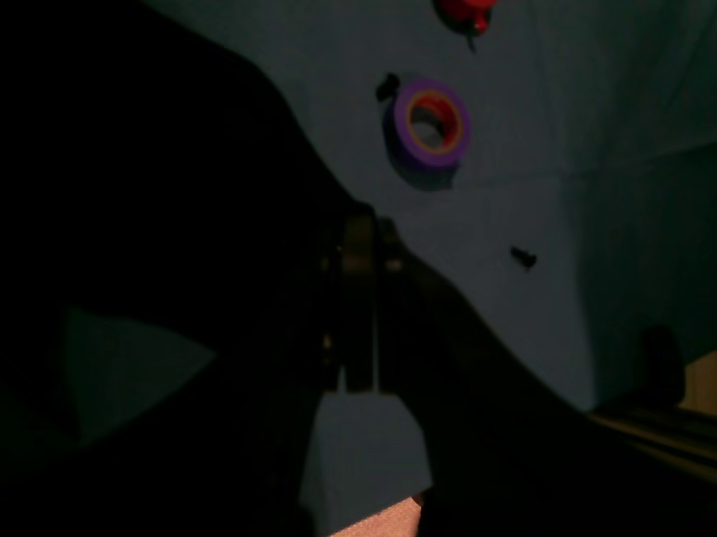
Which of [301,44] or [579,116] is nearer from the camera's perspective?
[301,44]

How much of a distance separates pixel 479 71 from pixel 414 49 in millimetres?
49

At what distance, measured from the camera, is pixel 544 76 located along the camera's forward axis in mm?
287

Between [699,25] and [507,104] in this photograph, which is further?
[699,25]

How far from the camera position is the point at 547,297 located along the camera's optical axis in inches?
10.88

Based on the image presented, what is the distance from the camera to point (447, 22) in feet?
0.832

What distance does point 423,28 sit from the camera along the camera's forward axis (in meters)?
0.245

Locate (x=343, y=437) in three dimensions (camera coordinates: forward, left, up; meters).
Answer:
(0.210, 0.007, -0.087)

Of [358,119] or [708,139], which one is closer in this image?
[358,119]

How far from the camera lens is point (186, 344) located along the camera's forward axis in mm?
184

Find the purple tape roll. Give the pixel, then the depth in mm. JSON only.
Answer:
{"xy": [428, 127], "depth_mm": 242}

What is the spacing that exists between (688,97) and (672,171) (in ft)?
0.267

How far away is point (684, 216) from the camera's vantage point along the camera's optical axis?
356mm

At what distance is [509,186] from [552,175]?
43 millimetres

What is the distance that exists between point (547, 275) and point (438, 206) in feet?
0.322

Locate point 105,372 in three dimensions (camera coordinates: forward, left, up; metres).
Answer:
(0.171, 0.104, -0.043)

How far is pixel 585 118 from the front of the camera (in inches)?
11.93

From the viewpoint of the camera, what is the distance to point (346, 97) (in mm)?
221
